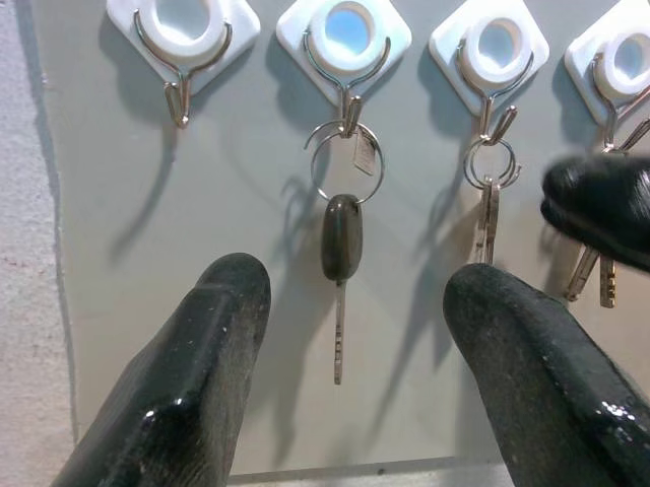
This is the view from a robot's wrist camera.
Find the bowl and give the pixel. No bowl in this image
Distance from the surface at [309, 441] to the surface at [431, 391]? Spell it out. Seven centimetres
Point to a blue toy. Blue toy not found
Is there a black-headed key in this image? Yes
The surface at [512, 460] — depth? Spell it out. Seven centimetres
